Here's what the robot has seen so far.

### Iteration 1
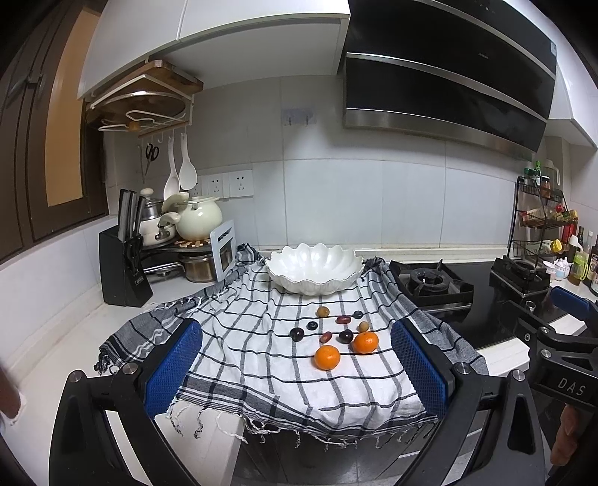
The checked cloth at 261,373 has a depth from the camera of 13.8 inches.
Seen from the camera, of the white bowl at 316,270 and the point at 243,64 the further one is the white bowl at 316,270.
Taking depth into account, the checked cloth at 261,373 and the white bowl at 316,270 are 16.8 inches apart.

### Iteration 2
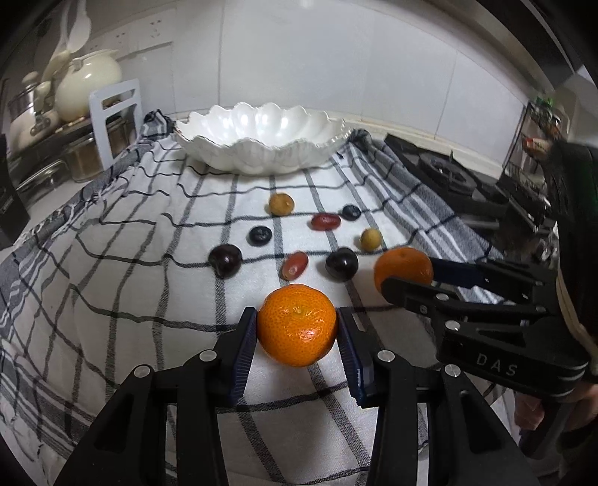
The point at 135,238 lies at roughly 8.1 inches from the camera.
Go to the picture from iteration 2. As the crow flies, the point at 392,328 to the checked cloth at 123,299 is 8.9 inches.

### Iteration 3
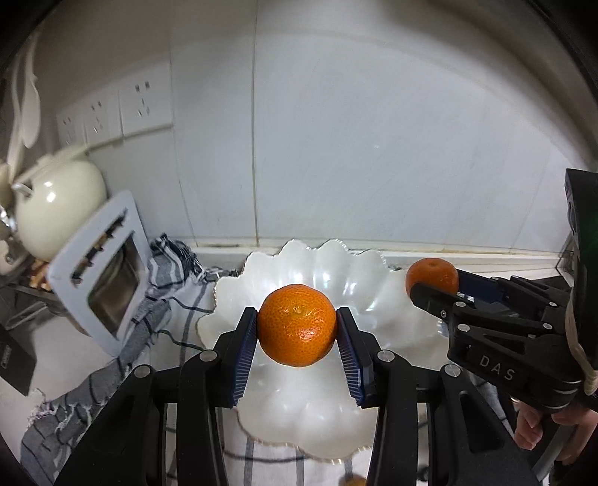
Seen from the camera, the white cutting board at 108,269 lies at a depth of 9.1 inches.
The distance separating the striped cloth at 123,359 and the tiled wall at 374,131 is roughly 16.9 inches.
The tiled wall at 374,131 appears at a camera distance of 9.9 inches.

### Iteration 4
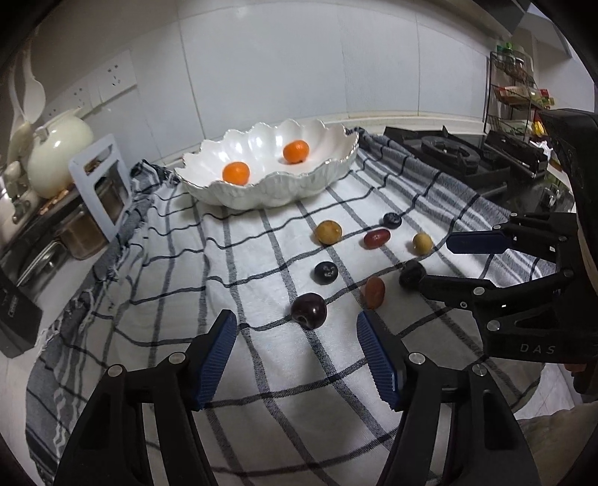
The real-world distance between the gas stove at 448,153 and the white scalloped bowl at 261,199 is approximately 12.5 inches.
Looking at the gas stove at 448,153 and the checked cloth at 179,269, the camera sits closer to the checked cloth.
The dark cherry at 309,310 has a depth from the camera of 6.7 inches.

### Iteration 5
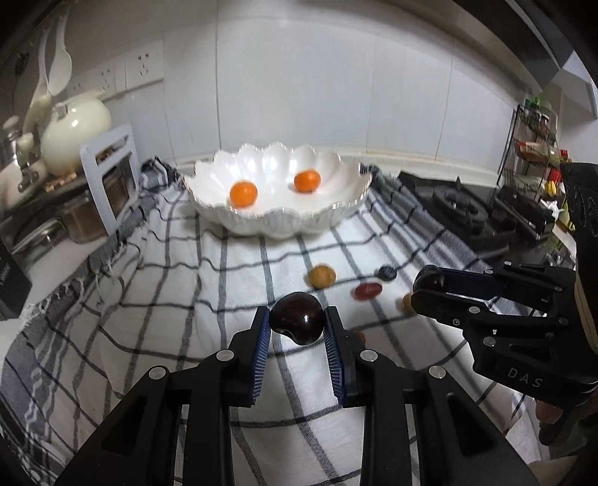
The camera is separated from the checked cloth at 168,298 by 8.8 inches.

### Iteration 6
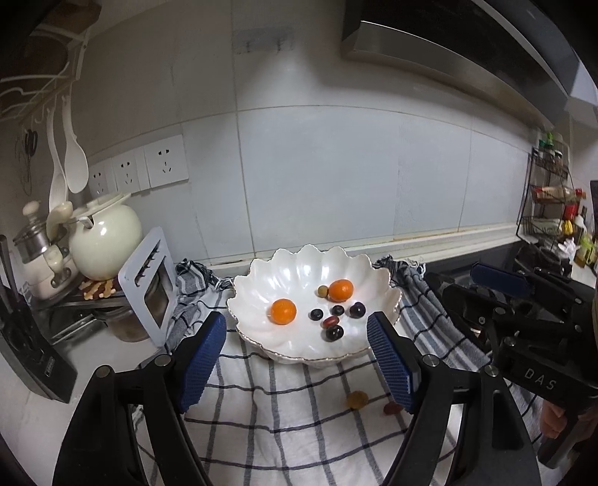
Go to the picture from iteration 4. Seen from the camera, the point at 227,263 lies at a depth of 9.5 inches.
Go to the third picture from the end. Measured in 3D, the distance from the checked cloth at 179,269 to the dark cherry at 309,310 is 6.5 inches.
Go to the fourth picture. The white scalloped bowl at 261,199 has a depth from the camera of 10.1 inches.
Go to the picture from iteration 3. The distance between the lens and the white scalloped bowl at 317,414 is 7.9 inches.
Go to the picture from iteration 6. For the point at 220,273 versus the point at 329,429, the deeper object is the point at 220,273.
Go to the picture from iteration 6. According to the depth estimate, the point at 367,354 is 12.8 inches from the camera.
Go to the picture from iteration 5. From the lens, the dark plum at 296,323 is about 4.3 inches away.
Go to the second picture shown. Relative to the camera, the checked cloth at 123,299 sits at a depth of 6.0 inches.
